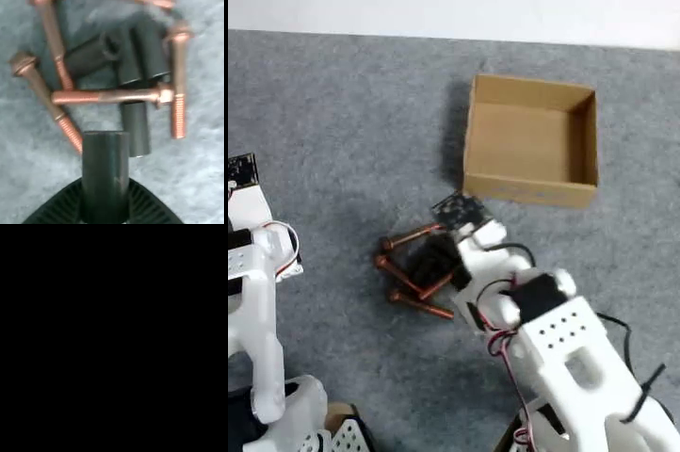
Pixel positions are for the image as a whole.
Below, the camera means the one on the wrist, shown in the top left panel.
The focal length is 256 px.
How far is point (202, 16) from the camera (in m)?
0.169
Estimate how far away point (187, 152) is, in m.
0.177
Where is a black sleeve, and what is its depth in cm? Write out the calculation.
Position in the image: (105, 160)
Endpoints: (82, 178), (128, 178)
Size in the image = 128 - 82 = 46 px
True size ~ 2.0 cm
Distance from the camera = focal length * true size / size in the image = 256 * 2.0 / 46 = 11.1 cm
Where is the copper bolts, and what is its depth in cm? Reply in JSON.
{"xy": [111, 97], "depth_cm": 16.3}
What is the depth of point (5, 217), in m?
0.177
